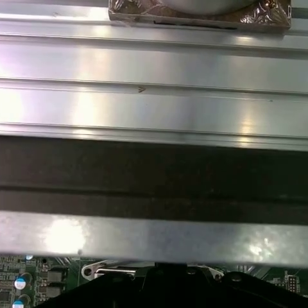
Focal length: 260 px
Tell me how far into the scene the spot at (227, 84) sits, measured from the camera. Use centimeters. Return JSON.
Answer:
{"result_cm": 22.4}
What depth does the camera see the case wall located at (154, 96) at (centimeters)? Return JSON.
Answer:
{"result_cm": 22.5}
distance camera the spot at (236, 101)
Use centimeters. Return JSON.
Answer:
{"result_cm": 22.5}
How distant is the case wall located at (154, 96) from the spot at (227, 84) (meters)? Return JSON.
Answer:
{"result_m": 0.065}
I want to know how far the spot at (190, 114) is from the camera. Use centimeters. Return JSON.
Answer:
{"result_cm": 22.5}
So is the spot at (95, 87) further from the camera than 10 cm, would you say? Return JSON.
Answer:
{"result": true}
